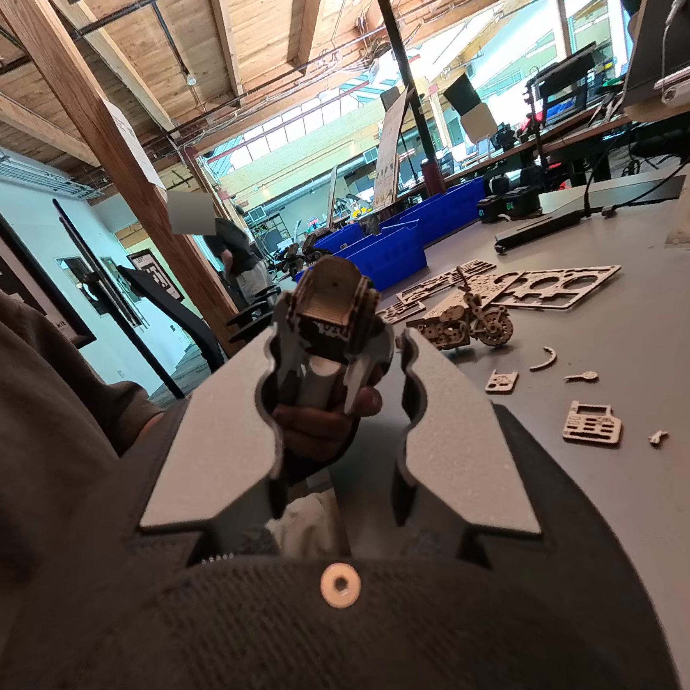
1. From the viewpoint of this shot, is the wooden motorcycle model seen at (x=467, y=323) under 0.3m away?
no
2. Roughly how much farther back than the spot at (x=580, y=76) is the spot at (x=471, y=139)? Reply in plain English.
Taking the spot at (x=580, y=76) as the reference, the spot at (x=471, y=139) is farther away by 0.829m.
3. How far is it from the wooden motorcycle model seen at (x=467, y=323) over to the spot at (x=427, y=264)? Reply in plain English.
As the crow flies, the wooden motorcycle model seen at (x=467, y=323) to the spot at (x=427, y=264) is 0.448m.
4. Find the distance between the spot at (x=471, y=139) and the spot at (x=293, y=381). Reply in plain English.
The real-world distance between the spot at (x=471, y=139) and the spot at (x=293, y=381) is approximately 3.121m.
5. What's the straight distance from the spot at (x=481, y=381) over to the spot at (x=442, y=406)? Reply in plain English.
The actual distance between the spot at (x=481, y=381) and the spot at (x=442, y=406) is close to 0.242m.
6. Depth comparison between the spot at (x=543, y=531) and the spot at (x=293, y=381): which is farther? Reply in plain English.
Of the spot at (x=543, y=531) and the spot at (x=293, y=381), the more distant from the viewpoint is the spot at (x=293, y=381).
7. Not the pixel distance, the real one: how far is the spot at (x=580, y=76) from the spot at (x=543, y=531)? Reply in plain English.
The Euclidean distance from the spot at (x=580, y=76) to the spot at (x=543, y=531) measures 2.648m.
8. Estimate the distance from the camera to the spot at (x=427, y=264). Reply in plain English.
The range from the camera to the spot at (x=427, y=264) is 0.775m.
